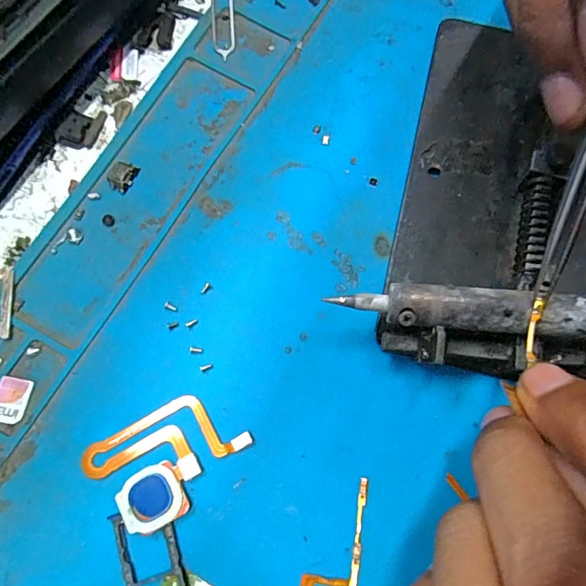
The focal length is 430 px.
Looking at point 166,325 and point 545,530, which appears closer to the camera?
point 545,530

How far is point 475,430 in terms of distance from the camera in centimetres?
11.4

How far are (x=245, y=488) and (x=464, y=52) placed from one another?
0.507ft

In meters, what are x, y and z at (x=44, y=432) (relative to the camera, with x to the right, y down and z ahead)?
(-0.068, 0.039, 0.125)

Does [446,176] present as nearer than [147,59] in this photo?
Yes

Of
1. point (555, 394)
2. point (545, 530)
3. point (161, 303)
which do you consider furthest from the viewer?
point (161, 303)

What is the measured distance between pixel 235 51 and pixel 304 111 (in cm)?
3.3

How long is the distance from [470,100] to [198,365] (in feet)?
0.398

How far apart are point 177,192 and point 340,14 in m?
0.087

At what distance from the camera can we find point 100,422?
12.4 cm

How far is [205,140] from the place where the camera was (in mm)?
149

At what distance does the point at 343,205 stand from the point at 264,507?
0.092 m

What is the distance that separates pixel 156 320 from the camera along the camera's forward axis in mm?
131

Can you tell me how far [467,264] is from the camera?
127 mm

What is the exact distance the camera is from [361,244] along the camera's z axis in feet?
0.441

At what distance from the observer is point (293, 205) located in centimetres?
14.0

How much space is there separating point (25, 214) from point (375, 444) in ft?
0.426

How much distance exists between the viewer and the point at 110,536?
114 millimetres

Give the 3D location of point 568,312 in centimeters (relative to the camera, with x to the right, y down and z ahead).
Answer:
(6.8, 0.5, 9.9)

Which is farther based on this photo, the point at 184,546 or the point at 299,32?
the point at 299,32

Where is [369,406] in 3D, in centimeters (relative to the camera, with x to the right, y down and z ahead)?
(2.2, 3.3, 12.0)

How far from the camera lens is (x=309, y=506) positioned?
113 millimetres

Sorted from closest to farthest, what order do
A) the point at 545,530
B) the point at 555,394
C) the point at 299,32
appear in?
the point at 545,530
the point at 555,394
the point at 299,32
